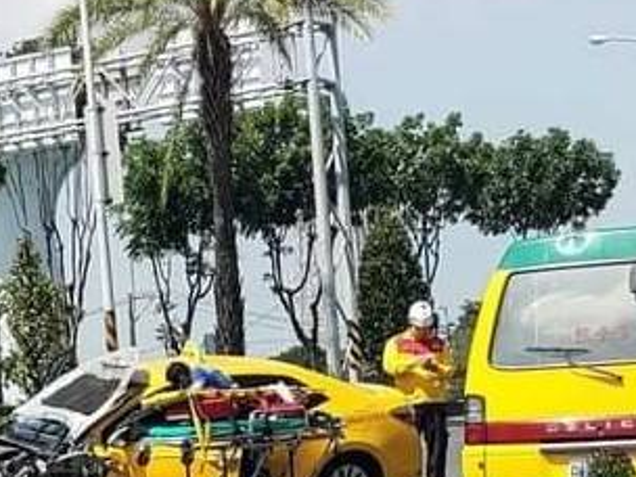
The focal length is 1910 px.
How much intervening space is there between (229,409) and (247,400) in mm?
233

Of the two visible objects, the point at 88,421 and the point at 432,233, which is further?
the point at 432,233

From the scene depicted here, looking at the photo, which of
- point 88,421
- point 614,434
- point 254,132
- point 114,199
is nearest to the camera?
point 614,434

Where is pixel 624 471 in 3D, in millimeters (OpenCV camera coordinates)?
(1869, 1423, 11556)

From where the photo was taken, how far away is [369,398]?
17.0 m

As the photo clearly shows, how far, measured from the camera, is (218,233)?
32822 millimetres

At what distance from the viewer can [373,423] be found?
16860mm

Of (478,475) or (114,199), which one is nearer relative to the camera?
(478,475)

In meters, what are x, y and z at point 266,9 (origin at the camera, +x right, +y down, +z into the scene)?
(-0.88, -3.98, 33.61)

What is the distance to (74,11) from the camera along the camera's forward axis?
3432 cm

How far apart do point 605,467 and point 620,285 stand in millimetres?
1169

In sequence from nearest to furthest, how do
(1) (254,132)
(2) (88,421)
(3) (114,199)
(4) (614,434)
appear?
(4) (614,434), (2) (88,421), (3) (114,199), (1) (254,132)

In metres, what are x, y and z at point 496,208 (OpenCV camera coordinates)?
(5.79, -0.99, 61.87)

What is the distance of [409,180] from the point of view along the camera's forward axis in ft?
199

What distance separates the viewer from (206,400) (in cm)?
1555

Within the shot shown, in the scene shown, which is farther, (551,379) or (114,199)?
(114,199)

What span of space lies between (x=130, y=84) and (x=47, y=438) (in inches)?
1127

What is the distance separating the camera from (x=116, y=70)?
4417 centimetres

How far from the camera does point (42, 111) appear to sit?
152 ft

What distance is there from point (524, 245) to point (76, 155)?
4755cm

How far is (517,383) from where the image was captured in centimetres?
1188

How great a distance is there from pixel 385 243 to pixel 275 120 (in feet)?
42.4

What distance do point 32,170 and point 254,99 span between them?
21750 millimetres
